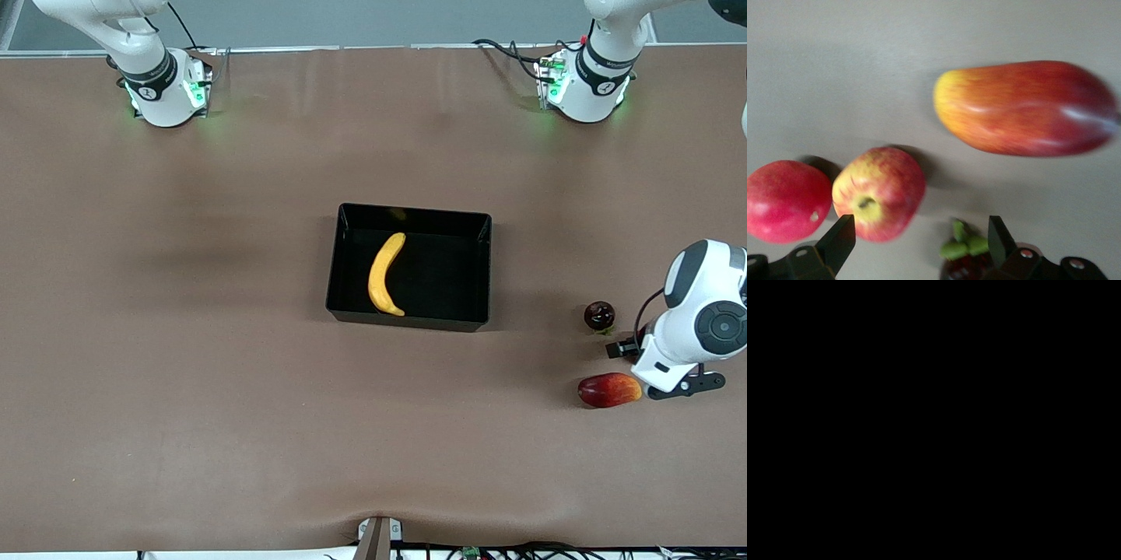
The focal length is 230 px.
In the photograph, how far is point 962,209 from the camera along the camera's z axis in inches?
8.65

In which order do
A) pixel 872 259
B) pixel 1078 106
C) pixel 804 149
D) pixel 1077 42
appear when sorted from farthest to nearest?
pixel 872 259 → pixel 804 149 → pixel 1077 42 → pixel 1078 106

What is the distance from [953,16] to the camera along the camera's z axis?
17.7cm

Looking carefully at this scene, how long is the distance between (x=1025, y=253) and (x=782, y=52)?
0.854 feet

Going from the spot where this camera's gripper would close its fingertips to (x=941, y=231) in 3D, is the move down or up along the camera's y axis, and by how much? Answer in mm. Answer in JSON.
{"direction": "down", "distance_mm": 29}

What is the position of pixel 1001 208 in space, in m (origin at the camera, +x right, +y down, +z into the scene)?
(0.061, 0.062, 0.211)

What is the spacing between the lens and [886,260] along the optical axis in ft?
0.848

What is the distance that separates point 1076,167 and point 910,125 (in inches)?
5.79

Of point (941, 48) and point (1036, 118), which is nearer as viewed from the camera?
point (1036, 118)

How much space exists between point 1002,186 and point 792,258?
0.163 m

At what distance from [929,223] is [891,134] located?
0.326ft

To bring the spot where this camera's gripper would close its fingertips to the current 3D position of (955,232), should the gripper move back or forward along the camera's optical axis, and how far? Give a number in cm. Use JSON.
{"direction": "forward", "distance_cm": 5.3}

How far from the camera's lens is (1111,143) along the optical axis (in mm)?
177

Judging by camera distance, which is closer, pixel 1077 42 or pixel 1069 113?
pixel 1069 113

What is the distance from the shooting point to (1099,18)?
15.8 centimetres

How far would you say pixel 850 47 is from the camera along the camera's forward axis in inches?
7.88

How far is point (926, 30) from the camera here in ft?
0.602

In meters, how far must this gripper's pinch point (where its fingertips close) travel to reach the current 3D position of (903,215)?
0.016

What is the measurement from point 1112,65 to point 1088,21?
0.119ft

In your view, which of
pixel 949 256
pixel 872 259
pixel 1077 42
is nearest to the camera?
pixel 1077 42

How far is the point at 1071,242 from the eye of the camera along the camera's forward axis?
206 millimetres

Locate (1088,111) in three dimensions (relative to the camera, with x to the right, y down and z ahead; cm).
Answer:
(8.7, -1.8, 12.8)

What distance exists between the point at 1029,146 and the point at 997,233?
5.6 centimetres

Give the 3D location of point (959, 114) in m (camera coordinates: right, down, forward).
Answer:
(0.015, -0.018, 0.149)

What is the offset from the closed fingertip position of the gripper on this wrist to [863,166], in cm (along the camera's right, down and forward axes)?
(-4.3, -4.4, 0.3)

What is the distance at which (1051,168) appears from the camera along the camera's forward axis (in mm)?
192

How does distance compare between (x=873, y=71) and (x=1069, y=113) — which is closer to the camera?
(x=1069, y=113)
